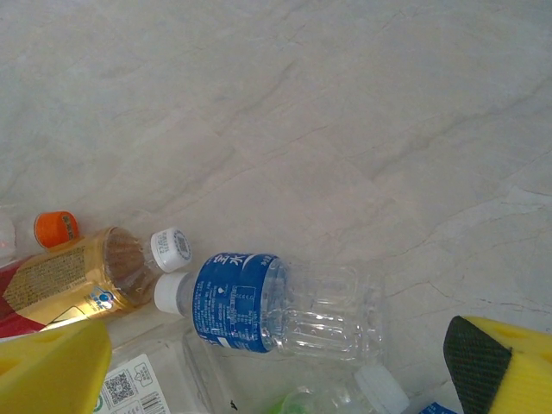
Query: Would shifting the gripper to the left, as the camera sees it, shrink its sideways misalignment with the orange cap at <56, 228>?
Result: yes
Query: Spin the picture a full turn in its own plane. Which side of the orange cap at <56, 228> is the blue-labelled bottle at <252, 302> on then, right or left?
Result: right
